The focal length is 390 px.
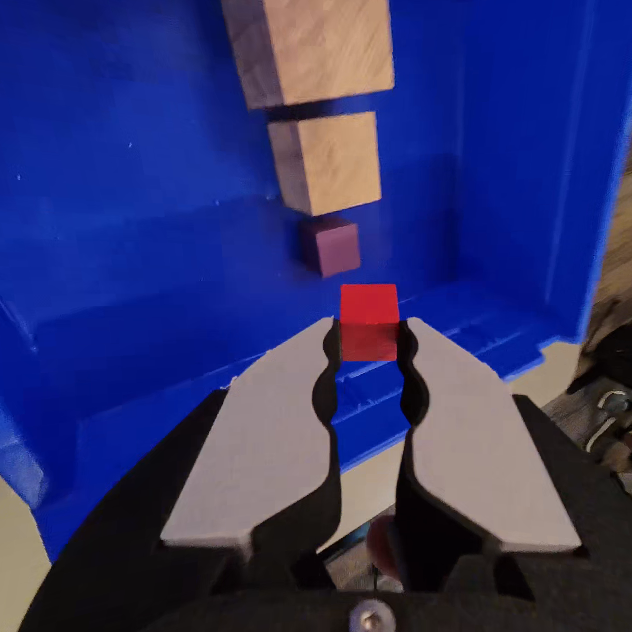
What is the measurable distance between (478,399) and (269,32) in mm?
146

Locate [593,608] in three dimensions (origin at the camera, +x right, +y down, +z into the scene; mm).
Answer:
(39, 41, 45)

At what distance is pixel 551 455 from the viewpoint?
0.069m

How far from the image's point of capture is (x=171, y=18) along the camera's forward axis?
184 millimetres

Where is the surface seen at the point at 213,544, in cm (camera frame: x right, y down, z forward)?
(-1.6, 3.7, 6.1)

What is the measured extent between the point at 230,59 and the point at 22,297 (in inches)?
5.54

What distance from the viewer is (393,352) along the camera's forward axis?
14.1 centimetres

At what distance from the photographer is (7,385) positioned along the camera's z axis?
0.172 metres

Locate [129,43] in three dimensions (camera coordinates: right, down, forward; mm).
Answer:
(-71, -106, 181)

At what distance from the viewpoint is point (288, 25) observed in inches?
6.06

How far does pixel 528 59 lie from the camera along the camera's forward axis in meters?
0.203

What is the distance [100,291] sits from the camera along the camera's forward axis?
20.7 centimetres

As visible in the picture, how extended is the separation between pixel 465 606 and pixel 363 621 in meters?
0.013

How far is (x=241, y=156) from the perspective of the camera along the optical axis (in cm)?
21.1

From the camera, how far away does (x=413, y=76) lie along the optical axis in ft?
0.758
